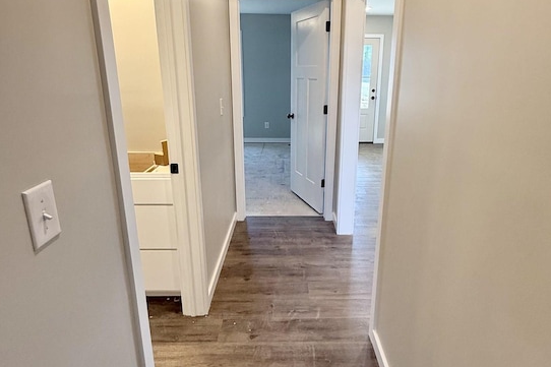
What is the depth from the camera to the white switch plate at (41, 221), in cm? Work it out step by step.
Edge pixels: (35, 185), (49, 244)
Actual span parallel to the image plane ~ 12.1 cm
Span in pixels = sqrt((49 - 35)**2 + (244 - 185)**2) = 61 px
Focal length ~ 330 px
Distance from the camera = focal length * actual span / span in pixels = 330 * 12.1 / 61 = 65.5 cm
